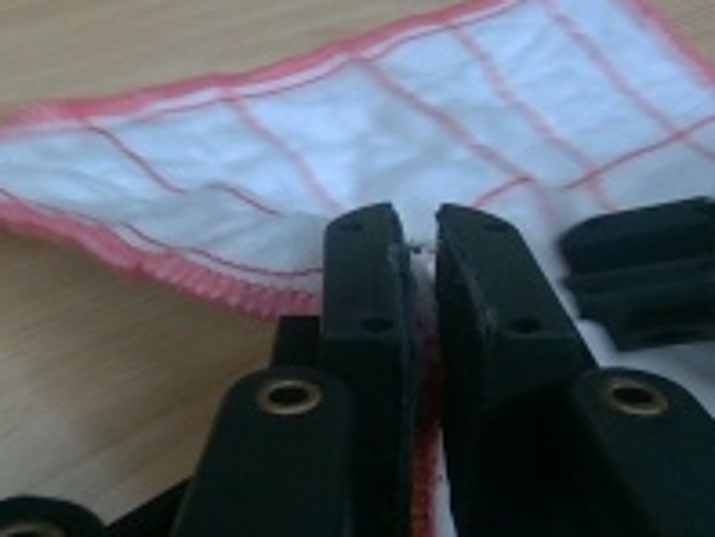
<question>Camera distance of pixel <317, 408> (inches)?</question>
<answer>2.8 in.</answer>
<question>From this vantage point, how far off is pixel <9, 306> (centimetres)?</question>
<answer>18.7 cm.</answer>
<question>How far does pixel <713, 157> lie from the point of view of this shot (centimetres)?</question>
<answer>27.0 cm.</answer>
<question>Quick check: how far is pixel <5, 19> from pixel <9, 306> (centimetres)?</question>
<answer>10.6 cm.</answer>
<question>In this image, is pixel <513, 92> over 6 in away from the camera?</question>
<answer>Yes.</answer>
